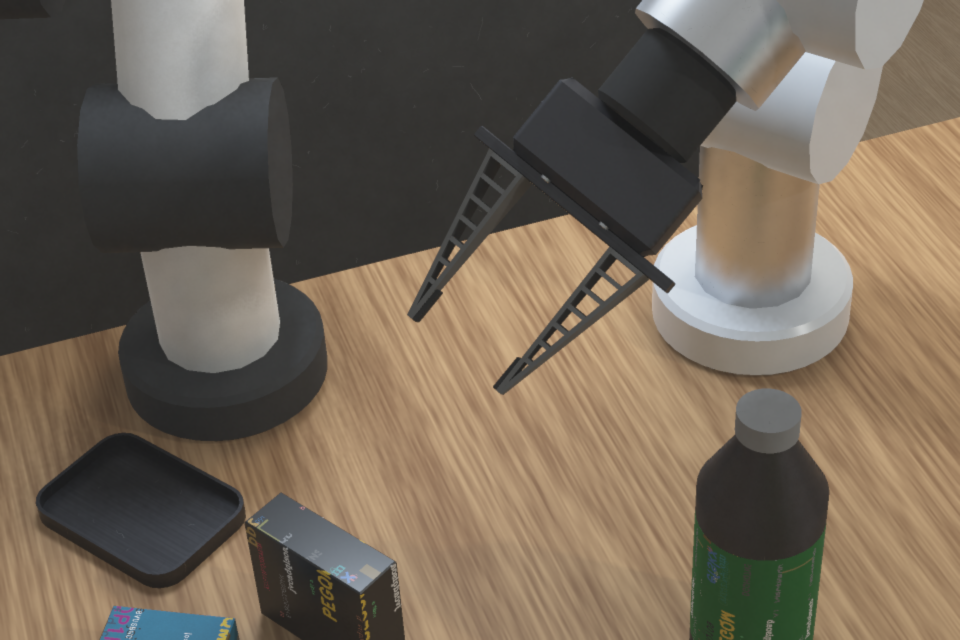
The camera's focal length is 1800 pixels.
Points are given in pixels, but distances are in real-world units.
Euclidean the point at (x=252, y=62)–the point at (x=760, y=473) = 78.3 cm
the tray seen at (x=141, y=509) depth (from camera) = 103.0 cm
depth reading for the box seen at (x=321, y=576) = 90.0 cm
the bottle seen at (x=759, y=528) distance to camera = 84.0 cm
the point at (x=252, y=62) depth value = 149.2 cm
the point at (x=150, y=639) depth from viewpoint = 92.6 cm
